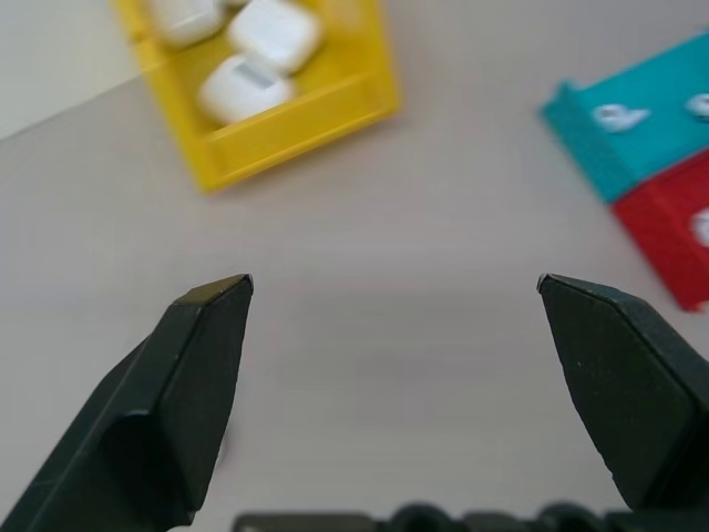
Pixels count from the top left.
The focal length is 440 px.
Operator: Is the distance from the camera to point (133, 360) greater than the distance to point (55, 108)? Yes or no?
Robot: no
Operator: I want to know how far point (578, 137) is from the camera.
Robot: about 26.5 cm
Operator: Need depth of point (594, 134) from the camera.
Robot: about 25.6 cm
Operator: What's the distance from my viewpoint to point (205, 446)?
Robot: about 7.2 cm
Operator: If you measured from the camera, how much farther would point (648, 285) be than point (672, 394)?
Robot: about 18.6 cm
